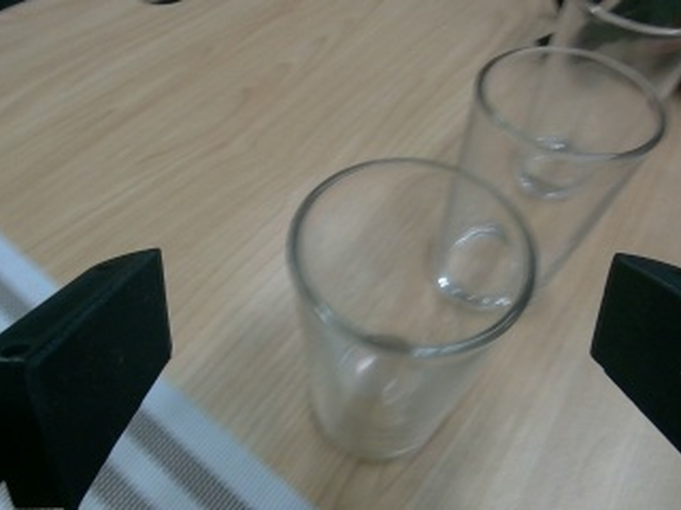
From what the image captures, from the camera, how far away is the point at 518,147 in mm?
145

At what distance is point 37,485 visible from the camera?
6.0 centimetres

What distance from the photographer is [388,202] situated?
0.15 meters

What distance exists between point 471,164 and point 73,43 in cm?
36.5

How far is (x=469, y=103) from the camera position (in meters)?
0.33

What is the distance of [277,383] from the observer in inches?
8.21

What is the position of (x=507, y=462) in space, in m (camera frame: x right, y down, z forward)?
(0.069, 0.086, 0.190)

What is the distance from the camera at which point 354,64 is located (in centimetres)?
36.0

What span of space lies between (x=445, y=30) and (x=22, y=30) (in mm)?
358

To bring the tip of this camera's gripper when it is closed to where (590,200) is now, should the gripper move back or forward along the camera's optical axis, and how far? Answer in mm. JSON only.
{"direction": "forward", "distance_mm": 41}

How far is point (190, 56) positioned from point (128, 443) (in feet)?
0.96

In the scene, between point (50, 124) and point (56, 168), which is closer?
point (56, 168)

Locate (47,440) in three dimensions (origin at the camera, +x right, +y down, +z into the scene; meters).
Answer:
(-0.038, 0.024, 0.059)

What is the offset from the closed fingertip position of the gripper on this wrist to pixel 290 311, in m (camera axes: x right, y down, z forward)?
(-0.034, 0.021, 0.117)

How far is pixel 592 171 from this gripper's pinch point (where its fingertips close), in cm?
8.2

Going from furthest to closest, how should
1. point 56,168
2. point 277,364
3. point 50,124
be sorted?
point 50,124 > point 56,168 > point 277,364

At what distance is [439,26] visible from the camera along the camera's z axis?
395 mm

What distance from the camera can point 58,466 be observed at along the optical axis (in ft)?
0.20

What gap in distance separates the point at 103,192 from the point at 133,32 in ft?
0.61

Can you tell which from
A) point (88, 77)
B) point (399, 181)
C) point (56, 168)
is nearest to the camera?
point (399, 181)

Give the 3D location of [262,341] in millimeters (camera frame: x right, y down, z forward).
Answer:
(-37, 41, 221)

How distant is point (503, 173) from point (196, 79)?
0.27 m

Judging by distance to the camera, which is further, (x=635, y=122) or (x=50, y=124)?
(x=50, y=124)

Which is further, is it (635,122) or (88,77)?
(88,77)

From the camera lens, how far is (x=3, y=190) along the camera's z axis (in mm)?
278

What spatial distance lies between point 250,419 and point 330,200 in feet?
0.37

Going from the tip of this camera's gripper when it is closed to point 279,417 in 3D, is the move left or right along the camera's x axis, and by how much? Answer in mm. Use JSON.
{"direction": "left", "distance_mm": 35}
